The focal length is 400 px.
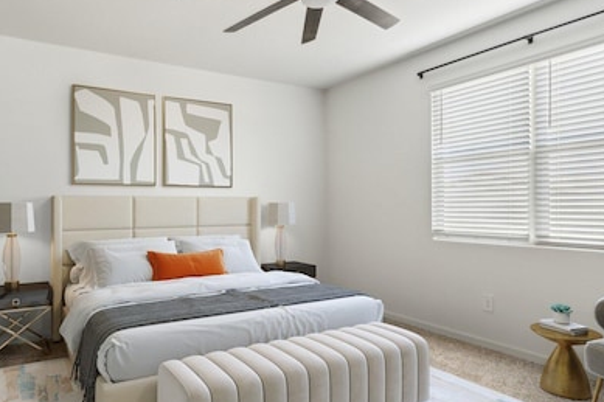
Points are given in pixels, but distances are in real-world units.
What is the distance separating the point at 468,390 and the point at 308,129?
344cm

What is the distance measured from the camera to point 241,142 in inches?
185

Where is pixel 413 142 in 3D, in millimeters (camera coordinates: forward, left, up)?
(4358, -1093, 597)

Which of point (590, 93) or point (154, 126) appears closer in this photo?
point (590, 93)

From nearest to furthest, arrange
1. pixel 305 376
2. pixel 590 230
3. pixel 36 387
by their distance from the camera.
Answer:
pixel 305 376, pixel 36 387, pixel 590 230

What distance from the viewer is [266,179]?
4.92m

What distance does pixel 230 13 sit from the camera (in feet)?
10.3

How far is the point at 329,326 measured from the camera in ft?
8.80

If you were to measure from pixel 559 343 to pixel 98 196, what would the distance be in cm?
382

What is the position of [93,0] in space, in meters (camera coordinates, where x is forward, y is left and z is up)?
(2.80, 1.54, 1.47)

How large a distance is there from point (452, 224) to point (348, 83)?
7.00 ft

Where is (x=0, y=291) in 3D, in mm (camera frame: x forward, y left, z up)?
(2968, 2466, -736)

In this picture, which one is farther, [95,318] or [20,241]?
[20,241]

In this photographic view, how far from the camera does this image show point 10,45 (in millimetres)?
3297

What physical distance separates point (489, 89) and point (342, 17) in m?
1.46

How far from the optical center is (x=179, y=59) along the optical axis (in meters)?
4.03

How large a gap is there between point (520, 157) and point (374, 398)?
240cm

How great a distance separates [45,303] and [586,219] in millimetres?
4106

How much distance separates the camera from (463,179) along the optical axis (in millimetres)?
3990

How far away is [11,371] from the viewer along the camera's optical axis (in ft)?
8.78

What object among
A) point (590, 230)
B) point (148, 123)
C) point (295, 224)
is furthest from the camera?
point (295, 224)

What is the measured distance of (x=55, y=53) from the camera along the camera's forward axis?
3507mm

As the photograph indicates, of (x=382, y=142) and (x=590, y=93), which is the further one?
(x=382, y=142)
